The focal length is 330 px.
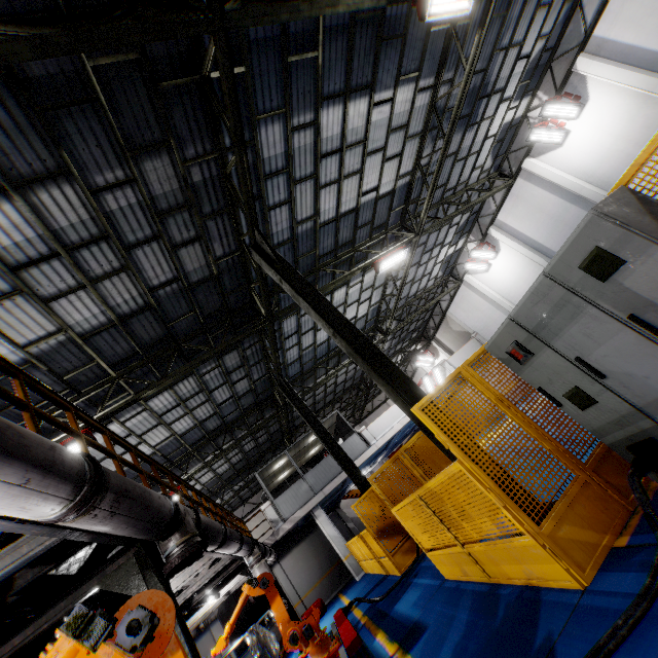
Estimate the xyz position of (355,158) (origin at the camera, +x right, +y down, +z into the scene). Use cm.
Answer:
(83, -537, 1038)

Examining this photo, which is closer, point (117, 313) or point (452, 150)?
point (117, 313)

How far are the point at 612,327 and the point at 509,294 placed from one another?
20065mm

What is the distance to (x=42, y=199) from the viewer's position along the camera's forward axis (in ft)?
19.7

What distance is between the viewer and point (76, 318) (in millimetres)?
7883

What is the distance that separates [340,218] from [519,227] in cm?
1212

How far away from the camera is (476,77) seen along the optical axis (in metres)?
11.6

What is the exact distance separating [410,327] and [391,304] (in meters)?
6.71

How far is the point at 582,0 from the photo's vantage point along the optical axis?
12.3 meters

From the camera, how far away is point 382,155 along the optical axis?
11.1m

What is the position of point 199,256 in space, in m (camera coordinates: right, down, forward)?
(-3.53, -1.98, 9.01)

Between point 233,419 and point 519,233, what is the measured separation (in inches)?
730

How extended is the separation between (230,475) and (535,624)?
2162cm

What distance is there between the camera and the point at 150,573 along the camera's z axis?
4.23m

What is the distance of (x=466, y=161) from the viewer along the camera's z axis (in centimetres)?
1485

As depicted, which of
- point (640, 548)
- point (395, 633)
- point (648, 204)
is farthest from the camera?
point (395, 633)

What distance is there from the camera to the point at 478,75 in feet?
38.1

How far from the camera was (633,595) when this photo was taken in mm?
2615

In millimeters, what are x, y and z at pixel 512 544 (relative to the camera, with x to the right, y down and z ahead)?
(2075, 2436, 3721)

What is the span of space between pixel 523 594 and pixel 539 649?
0.98 meters

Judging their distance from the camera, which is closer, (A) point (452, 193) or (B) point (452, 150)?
(B) point (452, 150)

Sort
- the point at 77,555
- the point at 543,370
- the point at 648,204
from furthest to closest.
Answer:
1. the point at 77,555
2. the point at 543,370
3. the point at 648,204
